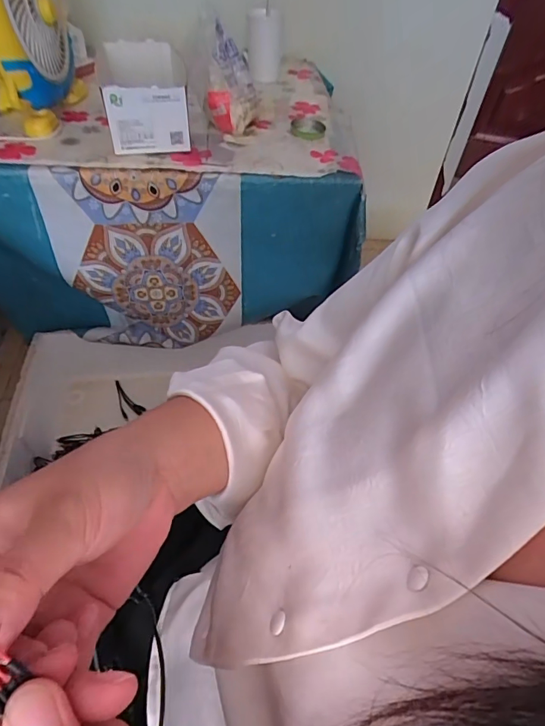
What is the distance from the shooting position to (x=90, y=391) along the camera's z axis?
40.54 inches

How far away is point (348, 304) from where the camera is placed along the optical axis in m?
0.31

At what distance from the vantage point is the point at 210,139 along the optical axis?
2.496ft

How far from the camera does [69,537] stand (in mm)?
171

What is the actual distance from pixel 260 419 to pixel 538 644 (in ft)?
0.64

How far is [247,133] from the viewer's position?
789mm

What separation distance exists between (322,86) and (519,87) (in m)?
0.94

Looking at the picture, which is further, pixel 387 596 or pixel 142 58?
pixel 142 58

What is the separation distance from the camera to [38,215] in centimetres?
72.5

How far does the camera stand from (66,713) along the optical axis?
14.3 cm

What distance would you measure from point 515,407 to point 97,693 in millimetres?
182

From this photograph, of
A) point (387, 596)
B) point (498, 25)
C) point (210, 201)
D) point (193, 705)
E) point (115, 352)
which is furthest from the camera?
point (498, 25)

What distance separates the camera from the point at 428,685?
0.540ft

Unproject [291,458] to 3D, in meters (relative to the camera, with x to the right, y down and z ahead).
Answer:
(0.011, 0.056, 0.258)

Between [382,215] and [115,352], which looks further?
[382,215]

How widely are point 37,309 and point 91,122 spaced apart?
0.38 m

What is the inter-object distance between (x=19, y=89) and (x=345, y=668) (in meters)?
0.84

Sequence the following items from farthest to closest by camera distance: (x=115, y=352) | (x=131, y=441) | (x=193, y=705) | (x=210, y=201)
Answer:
(x=115, y=352)
(x=210, y=201)
(x=193, y=705)
(x=131, y=441)

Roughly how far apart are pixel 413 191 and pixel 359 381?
1.35 m

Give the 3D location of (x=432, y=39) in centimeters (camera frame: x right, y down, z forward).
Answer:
(36.3, -73.4, 101.2)

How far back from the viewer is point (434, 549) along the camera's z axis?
0.636 ft

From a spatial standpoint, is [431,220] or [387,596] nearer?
[387,596]

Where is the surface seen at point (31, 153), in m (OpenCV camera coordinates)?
(-0.379, -0.329, 0.701)
